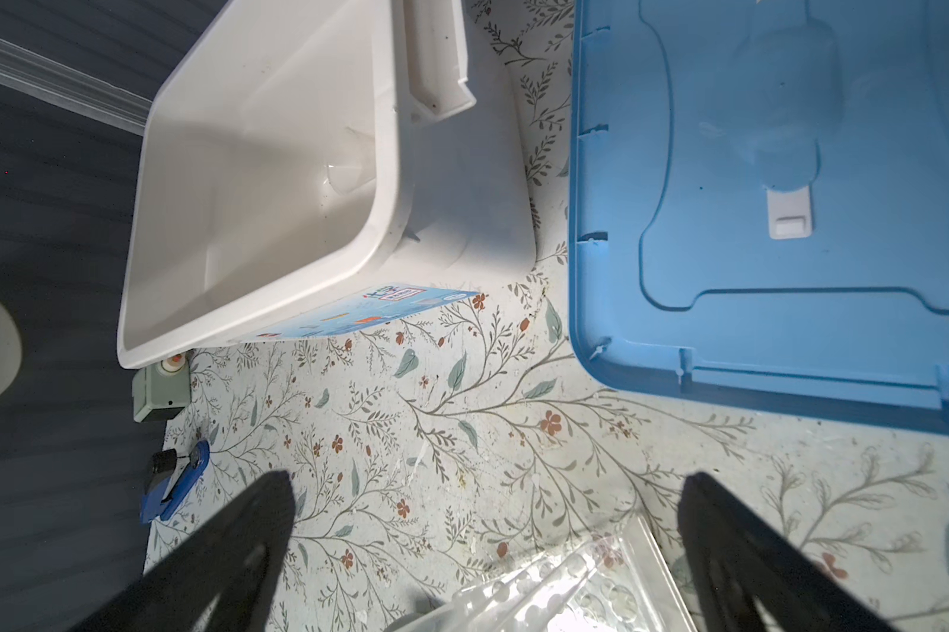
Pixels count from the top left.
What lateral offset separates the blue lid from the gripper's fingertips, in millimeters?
186 mm to the right, more or less.

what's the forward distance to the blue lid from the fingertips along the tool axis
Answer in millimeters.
It's 166 mm.

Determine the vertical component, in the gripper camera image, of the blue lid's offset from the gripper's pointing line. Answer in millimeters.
Estimate: 66 mm up.

